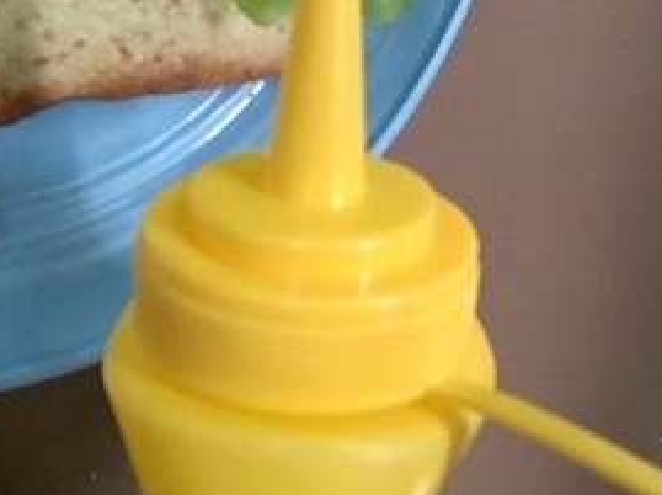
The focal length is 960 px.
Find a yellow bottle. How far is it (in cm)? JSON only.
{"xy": [296, 321], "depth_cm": 9.1}
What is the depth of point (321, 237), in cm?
9.3
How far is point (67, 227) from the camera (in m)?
0.16
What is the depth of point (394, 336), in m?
0.09
